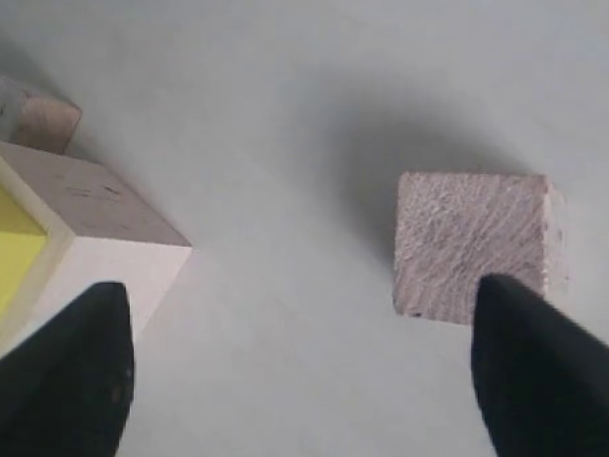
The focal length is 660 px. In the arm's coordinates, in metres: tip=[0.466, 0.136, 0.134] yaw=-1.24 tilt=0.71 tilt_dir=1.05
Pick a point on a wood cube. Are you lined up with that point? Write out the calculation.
Wood cube: at (467, 228)
Spot straight below the gripper: (458, 292)
Gap right in the picture: about 0.004 m
Gap up in the picture: about 0.021 m
Picture right, in the arm's axes = (cos(yaw), sin(yaw)) = (cos(-1.24), sin(-1.24)) = (0.325, -0.946)
Picture up, in the arm's axes = (-sin(yaw), cos(yaw)) = (0.946, 0.325)
Move = gap right * picture right + gap up * picture up = 0.004 * (0.325, -0.946) + 0.021 * (0.946, 0.325) = (0.021, 0.003) m
New position = tip + move = (0.466, 0.136) + (0.021, 0.003) = (0.487, 0.139) m
Length of the move = sqrt(0.021^2 + 0.003^2) = 0.021 m
Lined up (within 0.02 m)? 0.021 >= 0.02, so no
